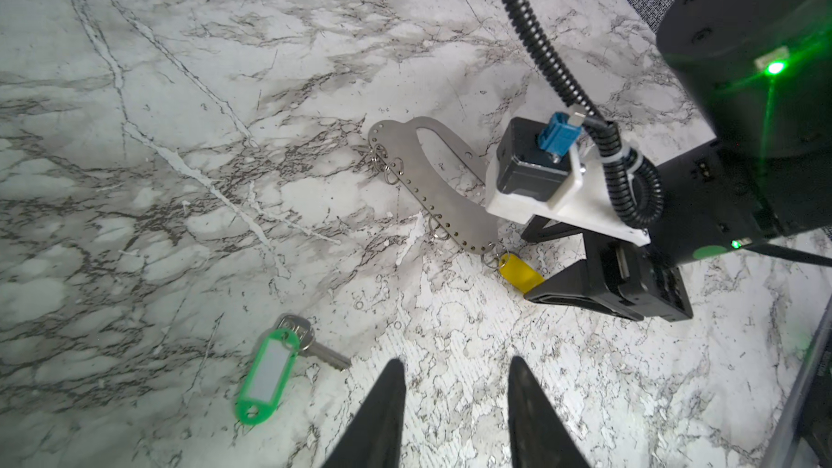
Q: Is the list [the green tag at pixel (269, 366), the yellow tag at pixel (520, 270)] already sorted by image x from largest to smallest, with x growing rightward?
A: no
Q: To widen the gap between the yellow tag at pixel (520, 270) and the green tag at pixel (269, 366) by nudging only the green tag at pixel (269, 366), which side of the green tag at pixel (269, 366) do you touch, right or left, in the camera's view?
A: right
